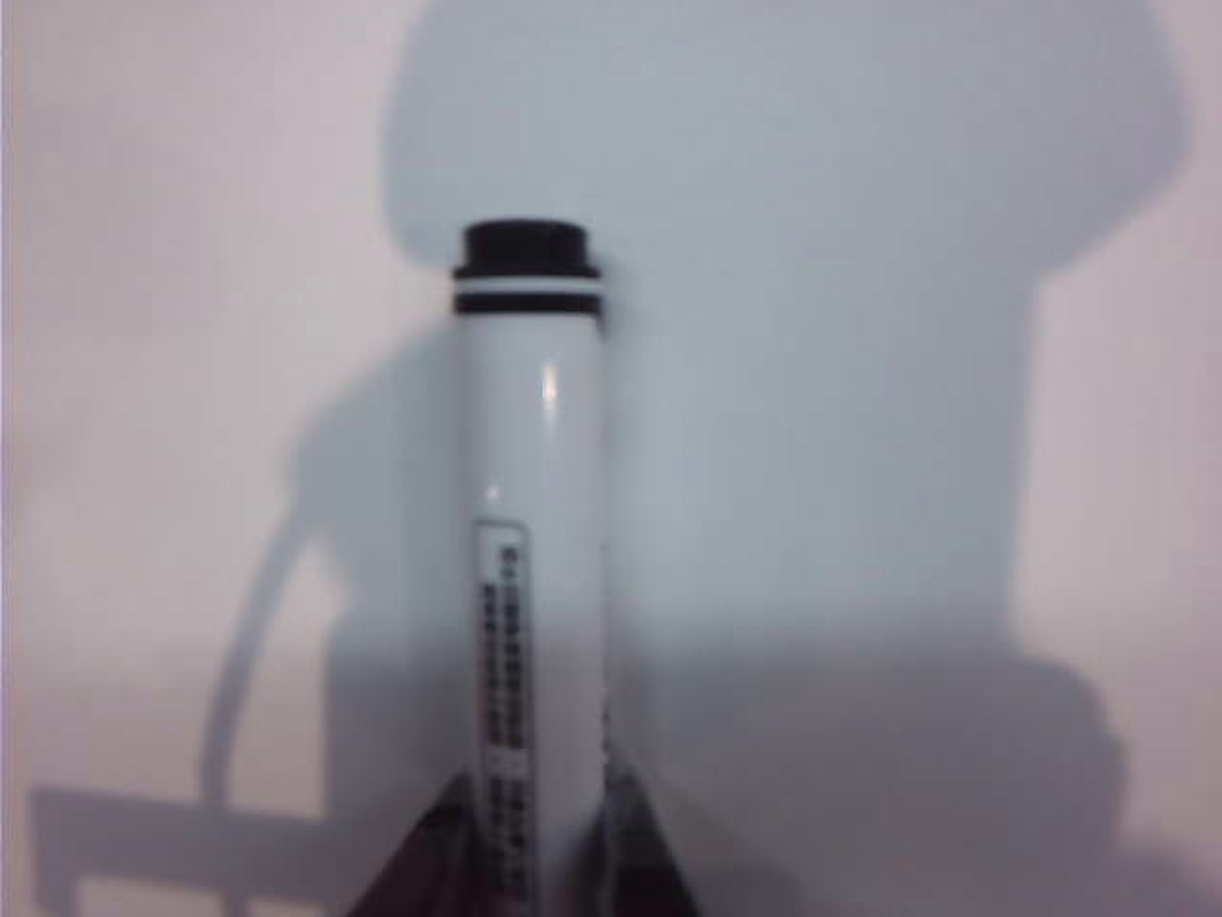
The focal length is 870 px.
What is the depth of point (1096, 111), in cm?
8.8
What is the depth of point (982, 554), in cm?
9.5
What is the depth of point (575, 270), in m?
0.084
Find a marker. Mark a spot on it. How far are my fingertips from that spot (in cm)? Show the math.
Where the fingertips would meet: pixel (540, 794), depth: about 9.6 cm
Marker: pixel (527, 304), depth: about 8.2 cm
Forward = object depth - fingertip depth = 8.2 - 9.6 = -1.4 cm
Right of the fingertips: about 0.0 cm
Down from the fingertips: about -5.1 cm
Distance = sqrt(forward^2 + right^2 + down^2) = sqrt((-1.4)^2 + 0.0^2 + (-5.1)^2) = 5.3 cm
